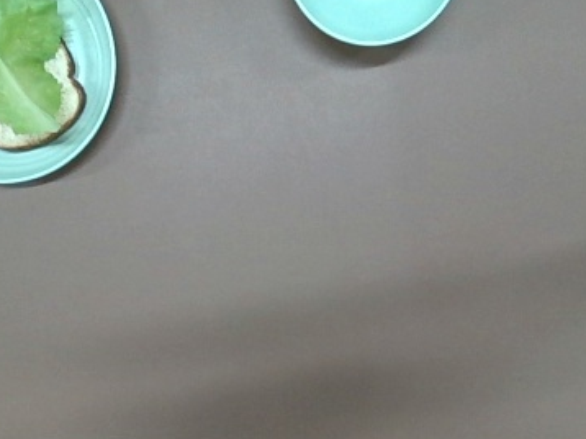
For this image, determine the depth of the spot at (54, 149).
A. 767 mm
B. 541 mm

B

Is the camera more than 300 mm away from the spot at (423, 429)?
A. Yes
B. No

A

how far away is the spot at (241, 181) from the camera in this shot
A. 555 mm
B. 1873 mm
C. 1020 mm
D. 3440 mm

A

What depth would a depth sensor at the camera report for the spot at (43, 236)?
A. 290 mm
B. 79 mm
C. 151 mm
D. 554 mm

D

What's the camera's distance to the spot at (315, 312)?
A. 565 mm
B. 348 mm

A

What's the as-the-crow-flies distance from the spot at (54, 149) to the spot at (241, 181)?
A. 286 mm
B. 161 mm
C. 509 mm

B

